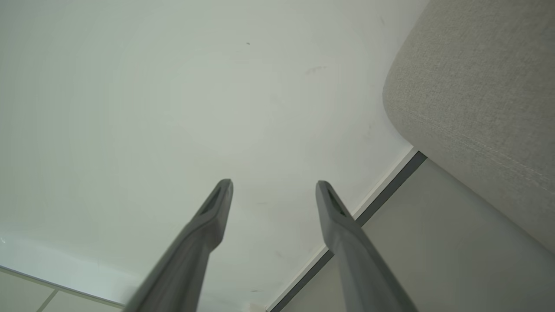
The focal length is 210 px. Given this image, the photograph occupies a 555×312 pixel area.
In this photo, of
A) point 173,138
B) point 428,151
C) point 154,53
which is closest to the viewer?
point 428,151

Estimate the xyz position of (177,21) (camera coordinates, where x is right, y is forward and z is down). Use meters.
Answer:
(-0.217, 0.456, -0.335)

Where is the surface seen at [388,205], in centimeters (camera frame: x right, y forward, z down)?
(37.5, 68.9, 10.8)

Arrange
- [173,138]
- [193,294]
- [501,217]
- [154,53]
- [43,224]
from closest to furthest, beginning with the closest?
1. [193,294]
2. [501,217]
3. [154,53]
4. [173,138]
5. [43,224]

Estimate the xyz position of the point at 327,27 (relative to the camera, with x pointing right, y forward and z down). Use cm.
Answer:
(11.6, 46.1, -32.4)

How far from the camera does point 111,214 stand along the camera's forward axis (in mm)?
735

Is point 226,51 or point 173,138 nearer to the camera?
point 226,51

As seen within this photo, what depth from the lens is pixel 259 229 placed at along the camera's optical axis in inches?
30.28

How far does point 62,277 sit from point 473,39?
4.436 ft

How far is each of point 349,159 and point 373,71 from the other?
0.788 feet

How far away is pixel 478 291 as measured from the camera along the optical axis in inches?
15.37

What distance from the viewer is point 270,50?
0.48 meters

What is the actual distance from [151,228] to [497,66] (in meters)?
0.94

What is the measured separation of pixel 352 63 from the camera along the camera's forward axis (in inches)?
19.61

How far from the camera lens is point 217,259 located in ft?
2.80

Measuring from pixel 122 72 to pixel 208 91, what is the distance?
0.21m

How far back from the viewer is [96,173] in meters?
0.65

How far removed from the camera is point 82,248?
82.4cm

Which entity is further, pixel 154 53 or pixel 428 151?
pixel 154 53

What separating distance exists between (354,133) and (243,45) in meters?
0.36

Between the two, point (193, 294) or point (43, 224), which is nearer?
point (193, 294)

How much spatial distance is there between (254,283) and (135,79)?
876 millimetres

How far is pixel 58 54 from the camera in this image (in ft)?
1.58
